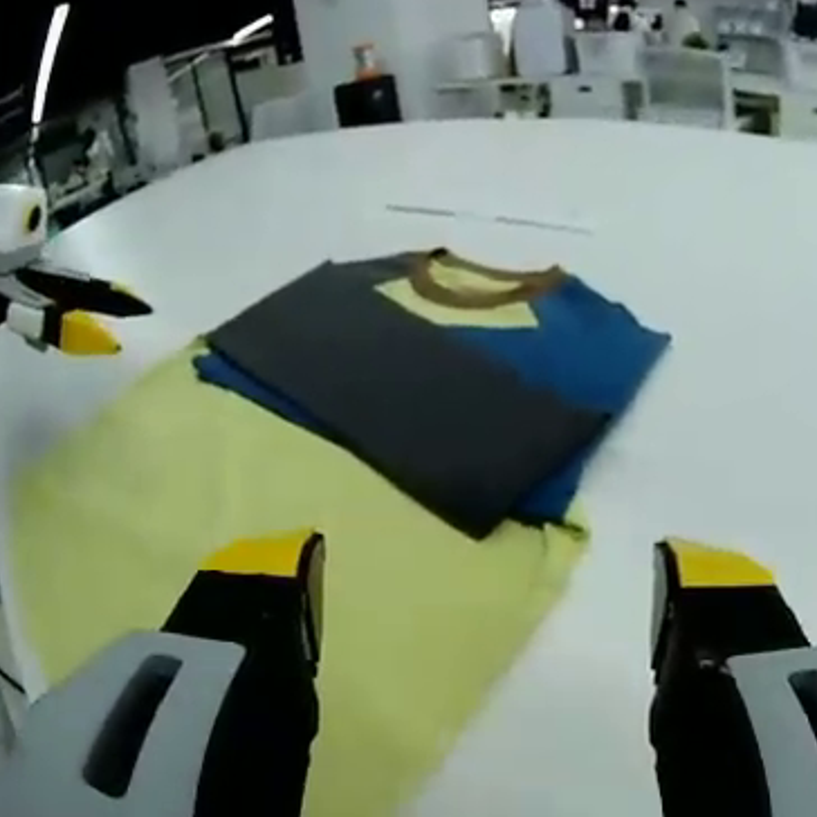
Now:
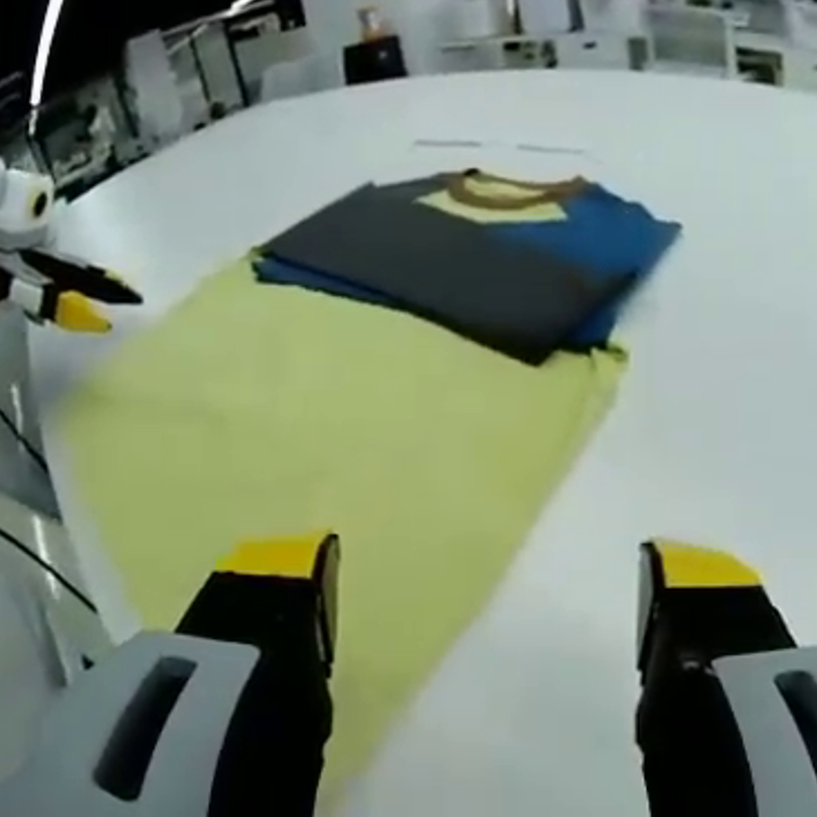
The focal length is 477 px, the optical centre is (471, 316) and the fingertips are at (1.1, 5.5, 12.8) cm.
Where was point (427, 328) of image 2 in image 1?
[365, 473]
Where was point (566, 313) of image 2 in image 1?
[520, 470]
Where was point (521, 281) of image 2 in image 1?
[474, 419]
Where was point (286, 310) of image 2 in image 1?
[221, 424]
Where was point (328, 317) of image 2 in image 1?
[262, 441]
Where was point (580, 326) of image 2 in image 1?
[534, 490]
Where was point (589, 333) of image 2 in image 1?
[544, 501]
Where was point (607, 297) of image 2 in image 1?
[570, 452]
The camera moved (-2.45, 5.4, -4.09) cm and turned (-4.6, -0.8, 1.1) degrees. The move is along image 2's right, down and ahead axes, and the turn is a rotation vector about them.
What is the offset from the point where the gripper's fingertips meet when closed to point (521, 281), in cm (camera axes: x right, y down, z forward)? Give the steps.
In image 1: (474, 419)
Lens distortion: small
With the camera's turn undone = (474, 419) rotated by (4.6, 0.8, -1.1) degrees = (482, 379)
Parallax in y = 379 − 281 = 98 px
Pixels from centre = 379 − 316 = 63 px
Depth = (focal length × move down − pixels from centre × move ahead) / parallax = (477 × 5.4 − 63 × (-4.09)) / 98 = (2575.8 − (-257.67)) / 98 = 2833.47 / 98 = 28.9 cm
Right of the camera = (x − centre x) × depth / focal length = (521 − 471) × 28.9 / 477 = 3.0 cm
Down from the camera = (y − centre y) × depth / focal length = (281 − 316) × 28.9 / 477 = -2.1 cm
Offset = (right, down, depth) − fingertips = (3.0, -2.1, 28.9) − (1.1, 5.5, 12.8) = (1.9, -7.6, 16.1) cm
Is that point where the fingertips would close? no
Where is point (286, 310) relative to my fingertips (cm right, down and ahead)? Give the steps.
In image 1: (221, 424)
Lens distortion: too large to triangulate
Depth ≈ 32.1 cm
Right of the camera ≈ -13.2 cm
Down from the camera ≈ -0.4 cm
Offset = (right, down, depth) − fingertips = (-13.2, -0.4, 32.1) − (1.1, 5.5, 12.8) = (-14.3, -5.9, 19.3) cm
Is that point where the fingertips would close? no
